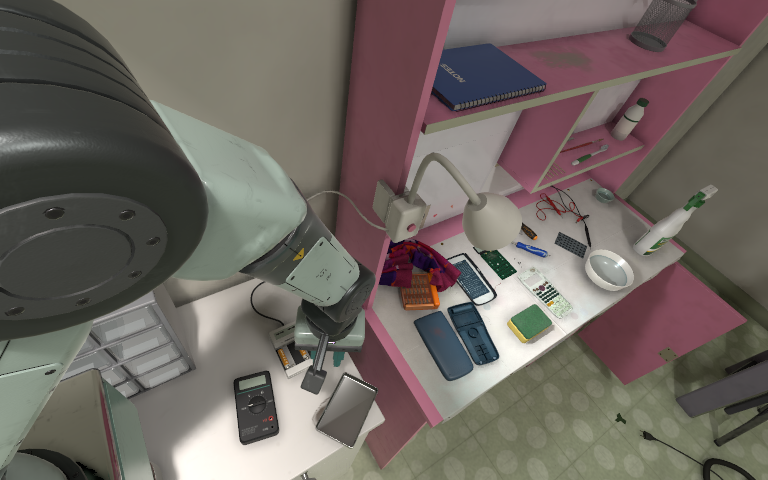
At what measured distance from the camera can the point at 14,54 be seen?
112 millimetres

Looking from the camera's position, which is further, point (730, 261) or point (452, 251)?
point (730, 261)

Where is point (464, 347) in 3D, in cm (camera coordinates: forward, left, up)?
(92.0, -19.4, -25.9)

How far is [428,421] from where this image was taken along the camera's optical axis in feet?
2.65

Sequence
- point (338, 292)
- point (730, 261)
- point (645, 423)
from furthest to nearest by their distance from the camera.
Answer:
point (730, 261) → point (645, 423) → point (338, 292)

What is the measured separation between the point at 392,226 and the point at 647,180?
7.548 feet

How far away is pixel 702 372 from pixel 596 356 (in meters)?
0.53

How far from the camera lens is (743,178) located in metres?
1.91

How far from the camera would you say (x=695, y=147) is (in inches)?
80.26

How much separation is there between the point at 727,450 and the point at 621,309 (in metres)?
0.79

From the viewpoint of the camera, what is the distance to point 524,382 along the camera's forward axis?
163.2 centimetres

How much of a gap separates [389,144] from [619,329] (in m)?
1.41

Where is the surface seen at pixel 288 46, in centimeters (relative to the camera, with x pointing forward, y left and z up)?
(55.0, 13.8, 27.9)

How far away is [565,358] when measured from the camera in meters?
1.74

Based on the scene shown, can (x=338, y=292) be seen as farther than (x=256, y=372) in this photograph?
No

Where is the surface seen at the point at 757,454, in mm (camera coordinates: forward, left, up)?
(1596, -1561, -896)

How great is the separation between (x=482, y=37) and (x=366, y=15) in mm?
269

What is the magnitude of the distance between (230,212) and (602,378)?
195.1 cm

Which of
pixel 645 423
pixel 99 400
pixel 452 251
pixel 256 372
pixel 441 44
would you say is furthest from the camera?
pixel 645 423

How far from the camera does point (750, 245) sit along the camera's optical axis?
1.98m

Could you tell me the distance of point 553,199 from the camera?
1.33m

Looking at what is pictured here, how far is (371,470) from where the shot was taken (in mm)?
1337

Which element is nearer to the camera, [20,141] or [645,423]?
[20,141]
